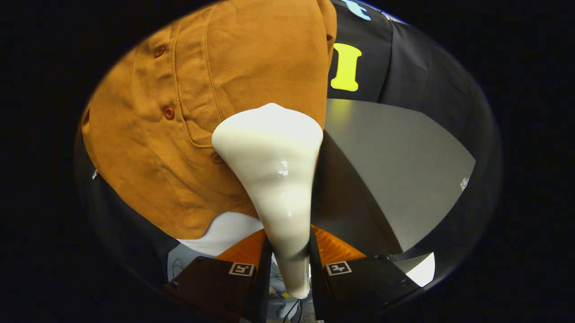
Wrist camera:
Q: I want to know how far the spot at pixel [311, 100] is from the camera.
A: 13.8 cm
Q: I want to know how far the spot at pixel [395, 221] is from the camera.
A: 8.2 cm
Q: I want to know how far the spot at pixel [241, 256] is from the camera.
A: 7.9 cm
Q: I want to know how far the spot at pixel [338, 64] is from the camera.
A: 48.2 cm
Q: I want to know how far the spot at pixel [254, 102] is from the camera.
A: 12.8 cm
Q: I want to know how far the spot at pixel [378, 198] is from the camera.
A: 10.0 cm
